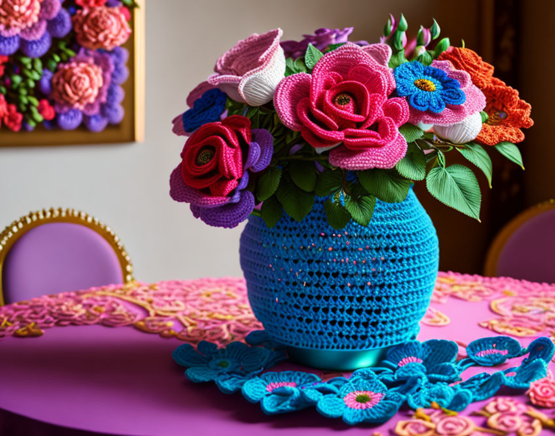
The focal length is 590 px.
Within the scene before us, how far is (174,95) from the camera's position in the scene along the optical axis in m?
2.47

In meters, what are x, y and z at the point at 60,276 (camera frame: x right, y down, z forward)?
(-0.56, 0.15, 1.52)

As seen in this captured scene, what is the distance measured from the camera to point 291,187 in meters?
0.76

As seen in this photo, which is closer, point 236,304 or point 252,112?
point 252,112

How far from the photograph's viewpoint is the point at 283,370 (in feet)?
2.72

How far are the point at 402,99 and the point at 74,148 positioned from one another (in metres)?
1.84

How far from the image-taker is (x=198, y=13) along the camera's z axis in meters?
2.46

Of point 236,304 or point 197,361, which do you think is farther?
point 236,304

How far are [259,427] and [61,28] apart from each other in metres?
1.86

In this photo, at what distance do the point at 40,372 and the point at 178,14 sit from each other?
193 centimetres

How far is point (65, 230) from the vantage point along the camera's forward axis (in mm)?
1507

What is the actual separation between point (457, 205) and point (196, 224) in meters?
1.93

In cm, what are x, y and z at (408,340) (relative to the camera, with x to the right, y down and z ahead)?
(19, 18, 85)

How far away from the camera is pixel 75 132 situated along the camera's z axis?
2251 mm

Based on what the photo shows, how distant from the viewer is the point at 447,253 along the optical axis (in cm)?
283

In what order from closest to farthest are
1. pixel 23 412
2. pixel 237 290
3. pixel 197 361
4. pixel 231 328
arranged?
pixel 23 412 < pixel 197 361 < pixel 231 328 < pixel 237 290

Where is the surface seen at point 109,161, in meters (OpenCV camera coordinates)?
(-0.68, -0.23, 2.38)

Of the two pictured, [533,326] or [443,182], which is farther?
[533,326]

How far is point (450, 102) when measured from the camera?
74 cm

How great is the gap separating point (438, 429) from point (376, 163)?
30cm

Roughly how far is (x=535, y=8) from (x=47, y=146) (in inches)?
82.5

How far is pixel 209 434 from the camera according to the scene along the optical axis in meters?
0.65

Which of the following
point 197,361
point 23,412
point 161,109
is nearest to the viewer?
point 23,412
